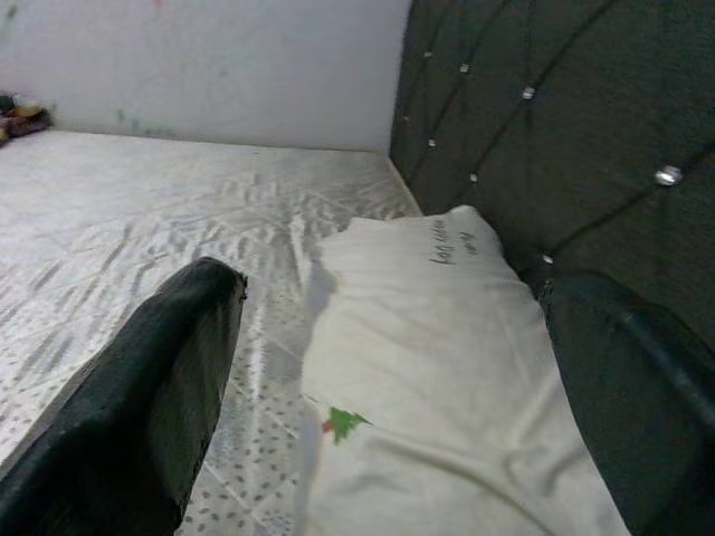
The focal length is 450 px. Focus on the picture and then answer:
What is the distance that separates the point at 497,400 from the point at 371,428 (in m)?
0.114

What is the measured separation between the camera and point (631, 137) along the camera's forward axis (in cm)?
47.8

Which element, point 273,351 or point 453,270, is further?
point 273,351

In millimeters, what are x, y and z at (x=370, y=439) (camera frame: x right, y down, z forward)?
(9, 152, 397)

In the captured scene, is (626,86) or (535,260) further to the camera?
(535,260)

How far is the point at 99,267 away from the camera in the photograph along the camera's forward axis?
2.647ft

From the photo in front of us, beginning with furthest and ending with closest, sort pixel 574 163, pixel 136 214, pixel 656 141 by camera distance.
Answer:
pixel 136 214, pixel 574 163, pixel 656 141

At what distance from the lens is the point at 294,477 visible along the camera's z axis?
0.510 m

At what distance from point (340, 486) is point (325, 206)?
2.694 feet

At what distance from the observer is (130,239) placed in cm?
89.8

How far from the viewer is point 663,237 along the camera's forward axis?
0.435 metres

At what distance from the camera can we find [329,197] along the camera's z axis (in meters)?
1.186

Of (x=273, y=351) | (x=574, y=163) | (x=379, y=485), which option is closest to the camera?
(x=379, y=485)

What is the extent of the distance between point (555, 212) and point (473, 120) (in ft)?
1.092

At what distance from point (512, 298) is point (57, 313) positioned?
655 millimetres

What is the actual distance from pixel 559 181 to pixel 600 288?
567 millimetres

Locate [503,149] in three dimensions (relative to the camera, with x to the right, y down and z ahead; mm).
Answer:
(234, -187, 747)

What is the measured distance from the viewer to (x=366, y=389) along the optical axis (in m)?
0.442

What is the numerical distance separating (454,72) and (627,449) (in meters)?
1.005

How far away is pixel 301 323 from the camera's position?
2.437 ft

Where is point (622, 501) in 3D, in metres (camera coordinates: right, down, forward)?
(0.044, 0.040, 0.077)

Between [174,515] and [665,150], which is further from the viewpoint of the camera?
[665,150]

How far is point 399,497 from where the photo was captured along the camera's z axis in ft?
1.198
